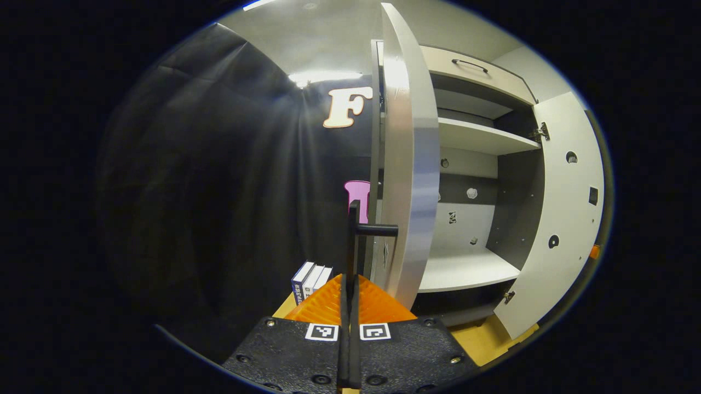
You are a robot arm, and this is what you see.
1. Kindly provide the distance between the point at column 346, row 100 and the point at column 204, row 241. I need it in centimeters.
approx. 109.4 cm
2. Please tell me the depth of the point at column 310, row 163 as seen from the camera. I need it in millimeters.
approx. 952 mm
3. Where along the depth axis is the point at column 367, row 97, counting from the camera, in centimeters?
approx. 89.7 cm
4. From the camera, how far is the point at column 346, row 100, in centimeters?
approx. 91.5 cm
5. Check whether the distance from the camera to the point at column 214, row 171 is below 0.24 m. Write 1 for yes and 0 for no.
0
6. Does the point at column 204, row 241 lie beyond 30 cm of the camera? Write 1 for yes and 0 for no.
1
